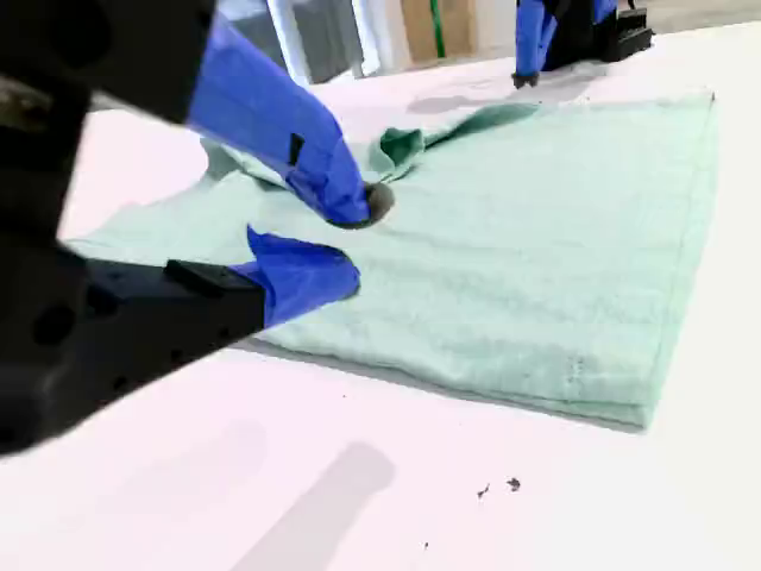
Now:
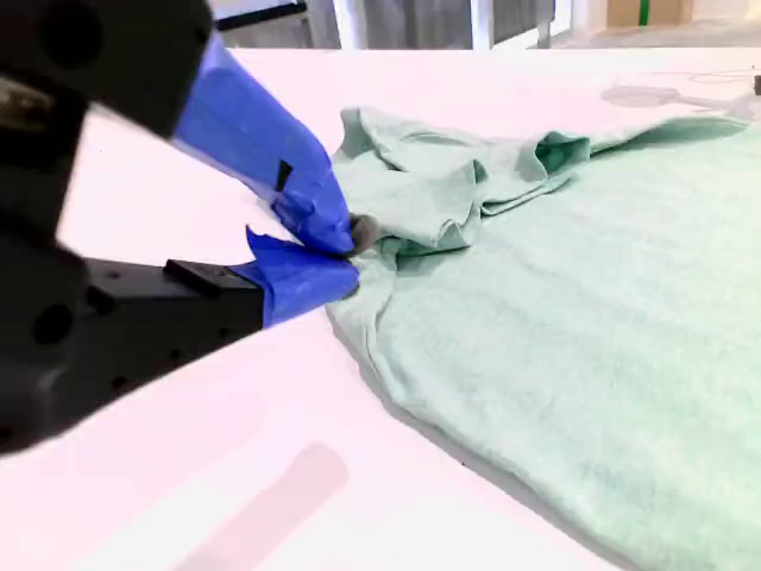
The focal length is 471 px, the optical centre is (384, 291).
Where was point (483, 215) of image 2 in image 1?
hidden
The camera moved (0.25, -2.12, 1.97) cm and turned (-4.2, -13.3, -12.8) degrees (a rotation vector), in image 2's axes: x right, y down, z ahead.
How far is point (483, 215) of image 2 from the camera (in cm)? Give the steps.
Match in image 1: hidden, so can't triangulate
Estimated depth: about 19.7 cm
